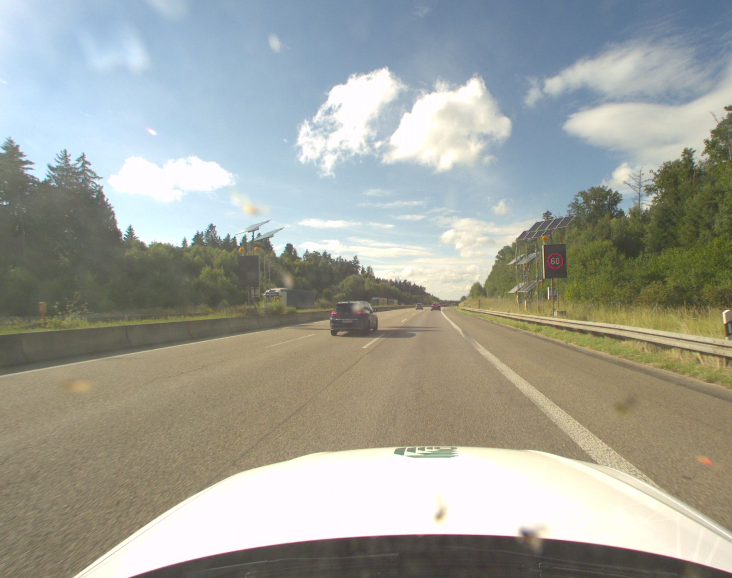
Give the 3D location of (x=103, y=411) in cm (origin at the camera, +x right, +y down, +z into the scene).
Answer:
(-373, 178, 617)

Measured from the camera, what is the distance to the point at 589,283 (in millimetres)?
33804

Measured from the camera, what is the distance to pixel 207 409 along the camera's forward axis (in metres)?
6.06

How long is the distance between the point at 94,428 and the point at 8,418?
1567 millimetres

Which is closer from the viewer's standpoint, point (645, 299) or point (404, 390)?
point (404, 390)

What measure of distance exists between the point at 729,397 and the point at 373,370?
260 inches

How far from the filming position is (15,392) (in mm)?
7855

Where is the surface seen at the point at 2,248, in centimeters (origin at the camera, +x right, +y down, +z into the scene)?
(-6178, -673, 7714)

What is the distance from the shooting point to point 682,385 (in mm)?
6260

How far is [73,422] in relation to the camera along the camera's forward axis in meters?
5.69

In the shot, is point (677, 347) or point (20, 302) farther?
point (20, 302)

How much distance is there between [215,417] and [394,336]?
12.7 metres

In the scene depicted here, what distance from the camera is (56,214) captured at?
8409 centimetres

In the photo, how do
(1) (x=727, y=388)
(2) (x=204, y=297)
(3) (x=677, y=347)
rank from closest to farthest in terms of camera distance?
(1) (x=727, y=388), (3) (x=677, y=347), (2) (x=204, y=297)

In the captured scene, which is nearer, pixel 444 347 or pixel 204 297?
pixel 444 347

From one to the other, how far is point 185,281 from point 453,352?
8106 centimetres

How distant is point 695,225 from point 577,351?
40088 millimetres

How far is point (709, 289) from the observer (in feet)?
68.0

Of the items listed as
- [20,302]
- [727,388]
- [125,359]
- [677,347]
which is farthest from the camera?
[20,302]

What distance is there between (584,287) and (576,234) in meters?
45.6

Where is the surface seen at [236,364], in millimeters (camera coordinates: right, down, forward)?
(-3210, 1941, 10452)

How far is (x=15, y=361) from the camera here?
1128 cm

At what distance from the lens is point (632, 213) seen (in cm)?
6336
